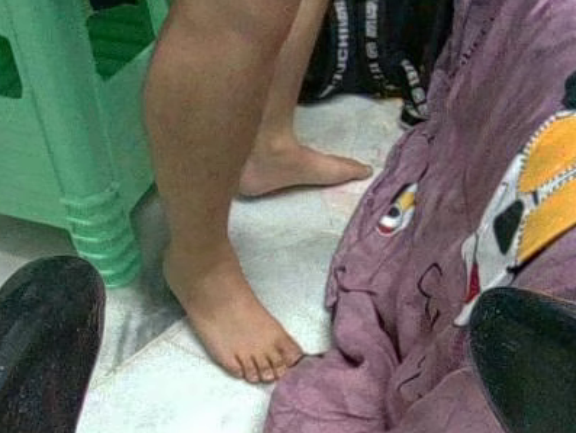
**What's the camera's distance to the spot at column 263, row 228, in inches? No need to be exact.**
Roughly 37 inches.

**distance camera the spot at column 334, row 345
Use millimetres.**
I'd say 739 millimetres.

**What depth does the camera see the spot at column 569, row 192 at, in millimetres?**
Roughly 392 millimetres from the viewpoint.

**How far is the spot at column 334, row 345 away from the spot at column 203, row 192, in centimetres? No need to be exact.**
Approximately 27 centimetres.

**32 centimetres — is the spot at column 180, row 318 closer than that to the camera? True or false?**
false

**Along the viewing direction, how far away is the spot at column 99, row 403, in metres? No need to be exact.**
Maybe 0.69 metres.

